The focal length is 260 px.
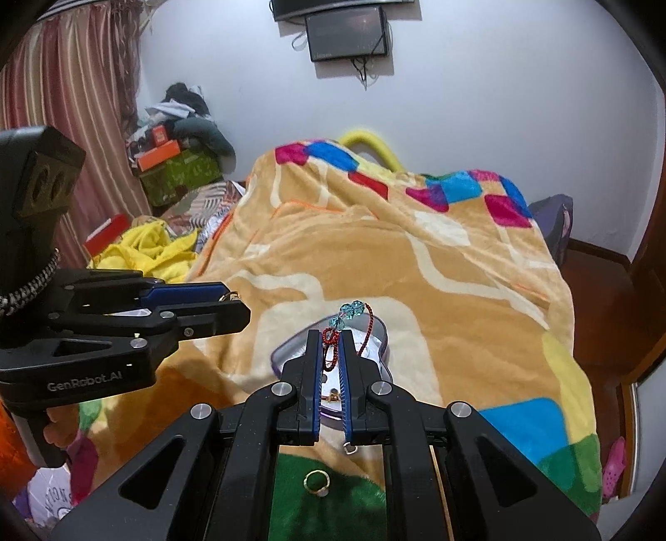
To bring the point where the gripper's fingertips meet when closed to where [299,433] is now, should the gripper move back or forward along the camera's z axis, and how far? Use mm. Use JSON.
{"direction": "back", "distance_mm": 64}

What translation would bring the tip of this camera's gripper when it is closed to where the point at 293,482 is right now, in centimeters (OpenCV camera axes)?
(-2.3, 11.0, 0.8)

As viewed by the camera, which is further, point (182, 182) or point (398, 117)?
point (182, 182)

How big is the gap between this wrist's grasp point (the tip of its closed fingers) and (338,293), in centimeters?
15.0

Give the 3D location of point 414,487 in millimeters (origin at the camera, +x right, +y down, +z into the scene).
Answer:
(20, 47, 40)

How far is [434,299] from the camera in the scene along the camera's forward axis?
0.252 metres

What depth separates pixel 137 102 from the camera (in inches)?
53.13

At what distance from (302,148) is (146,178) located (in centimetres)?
141.6

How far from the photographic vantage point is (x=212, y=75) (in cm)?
120.0

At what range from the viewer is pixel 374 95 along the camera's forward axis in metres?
1.067

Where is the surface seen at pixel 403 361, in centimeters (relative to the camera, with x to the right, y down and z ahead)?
(7.0, 7.6, 21.3)

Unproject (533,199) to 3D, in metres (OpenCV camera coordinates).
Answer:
(1.191, -0.434, 1.057)

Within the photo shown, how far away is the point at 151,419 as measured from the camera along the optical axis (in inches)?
5.85

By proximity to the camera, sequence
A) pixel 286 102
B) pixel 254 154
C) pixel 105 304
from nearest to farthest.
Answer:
pixel 105 304 → pixel 286 102 → pixel 254 154

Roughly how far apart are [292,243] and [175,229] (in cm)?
81.9

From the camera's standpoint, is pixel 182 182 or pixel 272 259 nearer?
pixel 272 259

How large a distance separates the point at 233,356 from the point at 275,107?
1.521 m

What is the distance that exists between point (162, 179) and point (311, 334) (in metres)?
1.721

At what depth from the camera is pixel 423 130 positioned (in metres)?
1.107

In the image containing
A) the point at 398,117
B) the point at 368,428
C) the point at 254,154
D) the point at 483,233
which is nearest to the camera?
the point at 368,428

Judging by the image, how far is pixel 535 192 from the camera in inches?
40.32

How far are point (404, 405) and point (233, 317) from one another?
99mm

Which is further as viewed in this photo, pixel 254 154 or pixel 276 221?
pixel 254 154

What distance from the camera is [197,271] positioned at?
20.33 inches

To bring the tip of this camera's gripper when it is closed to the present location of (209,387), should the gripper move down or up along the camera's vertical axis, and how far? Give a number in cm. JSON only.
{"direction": "down", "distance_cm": 6.3}

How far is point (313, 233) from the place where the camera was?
1.126 feet

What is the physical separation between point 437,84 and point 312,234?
119.0 cm
